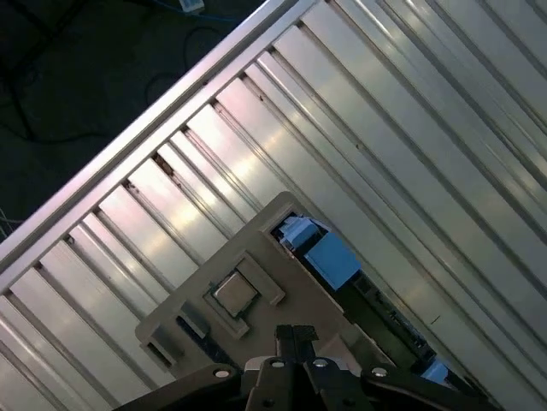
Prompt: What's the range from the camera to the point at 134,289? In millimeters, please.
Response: 339 millimeters

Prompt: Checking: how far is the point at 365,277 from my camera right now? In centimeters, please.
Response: 18.9 centimeters

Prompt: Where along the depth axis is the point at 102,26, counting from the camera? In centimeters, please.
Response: 116.4 centimeters

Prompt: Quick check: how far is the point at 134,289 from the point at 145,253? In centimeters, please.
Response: 3.8 centimeters

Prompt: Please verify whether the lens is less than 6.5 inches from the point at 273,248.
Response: Nope

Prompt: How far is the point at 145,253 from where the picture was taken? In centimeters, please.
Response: 33.9 centimeters

